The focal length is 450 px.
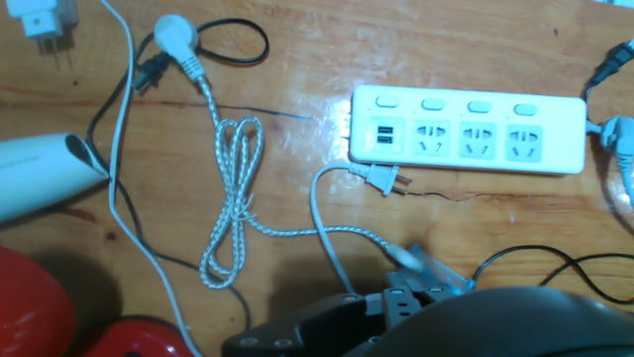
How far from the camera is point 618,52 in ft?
1.39

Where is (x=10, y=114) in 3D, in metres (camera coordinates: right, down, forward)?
(-0.309, -0.065, 0.443)

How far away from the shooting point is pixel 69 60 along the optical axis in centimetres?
44.4

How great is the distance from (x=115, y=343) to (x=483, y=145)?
1.261 feet

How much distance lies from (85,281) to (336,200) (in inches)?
10.16

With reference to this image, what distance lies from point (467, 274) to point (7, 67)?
19.60 inches

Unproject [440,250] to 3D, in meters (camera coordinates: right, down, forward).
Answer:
(0.115, 0.069, 0.443)

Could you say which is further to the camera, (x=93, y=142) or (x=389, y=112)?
(x=93, y=142)

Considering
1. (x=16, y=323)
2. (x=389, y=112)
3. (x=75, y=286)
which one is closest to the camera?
(x=16, y=323)

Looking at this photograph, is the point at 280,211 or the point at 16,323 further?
the point at 280,211

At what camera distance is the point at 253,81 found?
1.461ft

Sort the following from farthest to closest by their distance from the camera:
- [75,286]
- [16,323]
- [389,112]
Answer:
[75,286] > [389,112] > [16,323]

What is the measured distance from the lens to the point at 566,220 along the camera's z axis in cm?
44.3

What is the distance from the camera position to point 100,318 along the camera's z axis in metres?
0.44

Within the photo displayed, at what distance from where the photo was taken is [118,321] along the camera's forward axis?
42.6cm

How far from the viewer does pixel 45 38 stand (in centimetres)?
41.3

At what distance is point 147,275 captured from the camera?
44.2 centimetres

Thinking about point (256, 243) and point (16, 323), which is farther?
point (256, 243)

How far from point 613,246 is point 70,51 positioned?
0.57 m

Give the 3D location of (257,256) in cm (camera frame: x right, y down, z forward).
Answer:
(-6.6, 7.5, 44.3)

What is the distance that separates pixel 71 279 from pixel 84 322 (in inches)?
1.75

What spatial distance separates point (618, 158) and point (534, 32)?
5.72 inches

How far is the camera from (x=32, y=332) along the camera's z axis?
29.1cm
